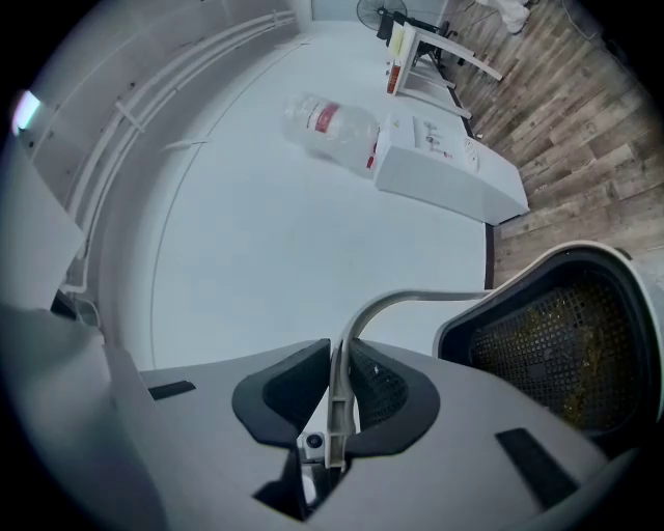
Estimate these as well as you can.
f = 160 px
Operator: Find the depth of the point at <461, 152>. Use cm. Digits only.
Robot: 50.5
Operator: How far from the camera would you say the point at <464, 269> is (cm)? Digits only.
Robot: 67.5
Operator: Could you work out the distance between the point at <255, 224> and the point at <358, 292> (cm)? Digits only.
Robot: 52.7
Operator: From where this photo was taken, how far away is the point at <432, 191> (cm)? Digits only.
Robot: 64.9
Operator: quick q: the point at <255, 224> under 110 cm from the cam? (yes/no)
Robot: Yes.
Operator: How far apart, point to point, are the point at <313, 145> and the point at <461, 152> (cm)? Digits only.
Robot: 68.5
